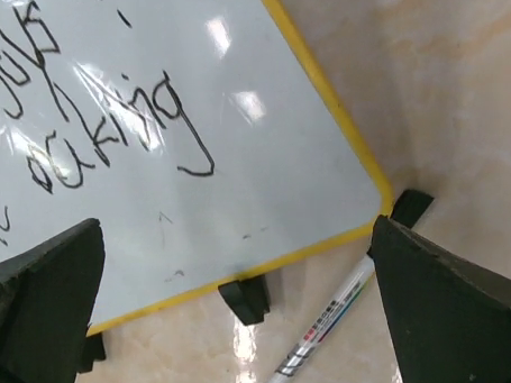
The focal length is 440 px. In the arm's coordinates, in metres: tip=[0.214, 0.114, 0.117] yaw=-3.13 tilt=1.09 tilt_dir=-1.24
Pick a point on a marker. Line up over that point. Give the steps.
Marker: at (357, 279)
Going straight down, the gripper lands at: (326, 226)
Error right in the picture ≈ 0.005 m
Error up in the picture ≈ -0.029 m
Picture right, in the arm's axes = (cos(yaw), sin(yaw)) = (cos(-3.13), sin(-3.13)) = (-1.000, -0.012)
Picture up, in the arm's axes = (-sin(yaw), cos(yaw)) = (0.012, -1.000)
Move = error right × picture right + error up × picture up = 0.005 × (-1.000, -0.012) + (-0.029) × (0.012, -1.000) = (-0.005, 0.029) m
New position = tip + move = (0.214, 0.114) + (-0.005, 0.029) = (0.209, 0.143) m
Length of the move = √((-0.005)² + 0.029²) = 0.029 m
Lined up before the move (within 0.02 m)? 0.029 ≥ 0.02, so no
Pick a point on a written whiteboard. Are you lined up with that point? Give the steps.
Written whiteboard: at (102, 63)
Going straight down, the gripper lands at: (326, 226)
Error right in the picture ≈ -0.077 m
Error up in the picture ≈ 0.073 m
Picture right, in the arm's axes = (cos(yaw), sin(yaw)) = (cos(-3.13), sin(-3.13)) = (-1.000, -0.012)
Picture up, in the arm's axes = (-sin(yaw), cos(yaw)) = (0.012, -1.000)
Move = error right × picture right + error up × picture up = -0.077 × (-1.000, -0.012) + 0.073 × (0.012, -1.000) = (0.078, -0.072) m
New position = tip + move = (0.214, 0.114) + (0.078, -0.072) = (0.292, 0.042) m
Length of the move = √(0.078² + (-0.072)²) = 0.106 m
Lined up (within 0.02 m)? 0.106 ≥ 0.02, so no
